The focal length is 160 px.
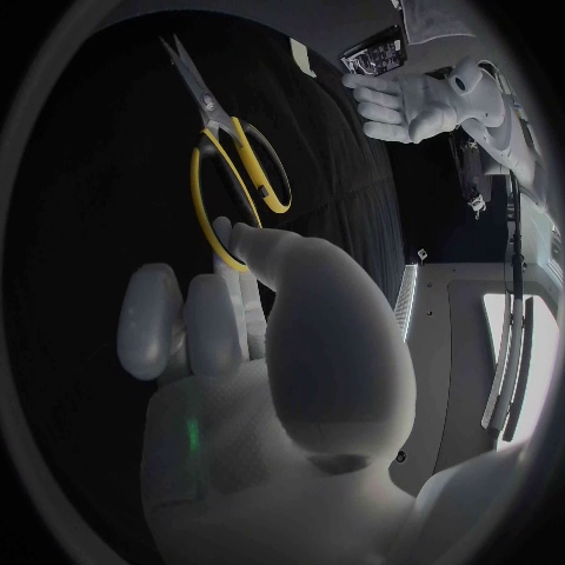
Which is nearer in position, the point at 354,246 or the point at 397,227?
the point at 354,246

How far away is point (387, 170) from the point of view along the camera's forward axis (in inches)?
64.25

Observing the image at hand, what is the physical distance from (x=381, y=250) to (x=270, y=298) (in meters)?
1.33

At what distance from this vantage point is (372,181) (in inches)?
46.07

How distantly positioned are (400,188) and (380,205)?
121.5cm

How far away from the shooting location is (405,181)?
5.907 feet

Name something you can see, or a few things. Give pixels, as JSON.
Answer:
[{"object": "scissors", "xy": [250, 166]}]

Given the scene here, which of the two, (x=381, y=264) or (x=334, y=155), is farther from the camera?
(x=381, y=264)

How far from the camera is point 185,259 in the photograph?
355 millimetres

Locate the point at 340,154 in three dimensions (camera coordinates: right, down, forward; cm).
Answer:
(38.1, -62.2, 81.2)

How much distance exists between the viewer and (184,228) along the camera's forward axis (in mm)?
350

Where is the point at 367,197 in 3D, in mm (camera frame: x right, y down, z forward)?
(710, -538, 1080)

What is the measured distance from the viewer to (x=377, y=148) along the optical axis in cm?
137.5

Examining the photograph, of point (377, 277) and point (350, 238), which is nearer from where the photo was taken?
point (350, 238)

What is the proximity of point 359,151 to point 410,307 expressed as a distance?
1.66 metres

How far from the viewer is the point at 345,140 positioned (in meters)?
0.86

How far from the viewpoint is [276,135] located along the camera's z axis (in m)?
0.51

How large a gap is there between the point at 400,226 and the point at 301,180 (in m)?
2.35
